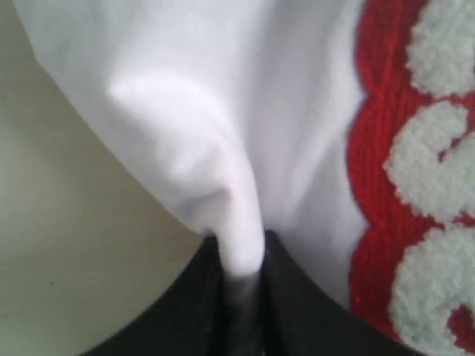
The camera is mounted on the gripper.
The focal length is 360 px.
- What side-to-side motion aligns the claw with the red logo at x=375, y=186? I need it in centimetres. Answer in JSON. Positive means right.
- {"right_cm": 4.1}
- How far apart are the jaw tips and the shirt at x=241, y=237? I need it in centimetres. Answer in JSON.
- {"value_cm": 2.1}
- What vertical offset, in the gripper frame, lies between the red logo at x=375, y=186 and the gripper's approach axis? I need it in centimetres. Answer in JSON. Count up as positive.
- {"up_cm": 2.5}
